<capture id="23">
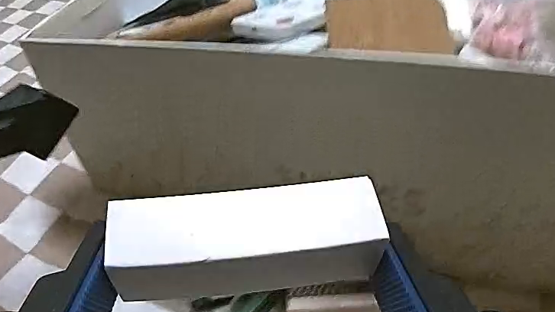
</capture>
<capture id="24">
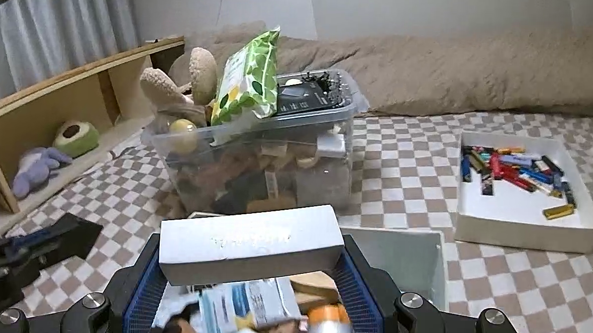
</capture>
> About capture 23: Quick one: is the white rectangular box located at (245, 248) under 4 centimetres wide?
yep
